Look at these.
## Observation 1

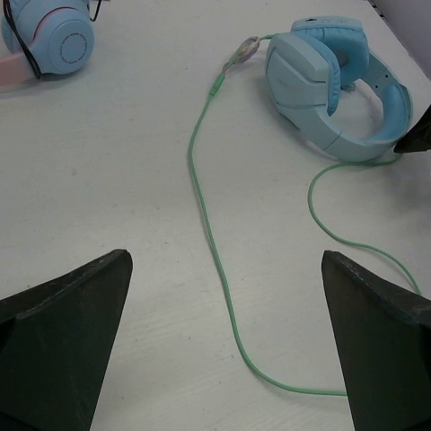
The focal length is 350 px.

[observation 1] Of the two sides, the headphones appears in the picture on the right.
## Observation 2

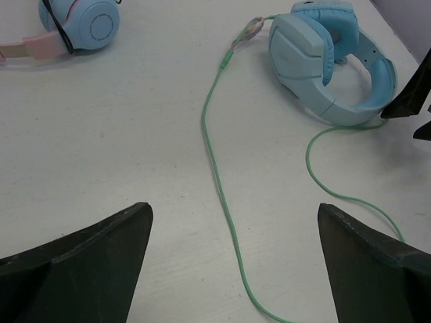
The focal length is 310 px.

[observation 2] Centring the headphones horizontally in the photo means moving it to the left.
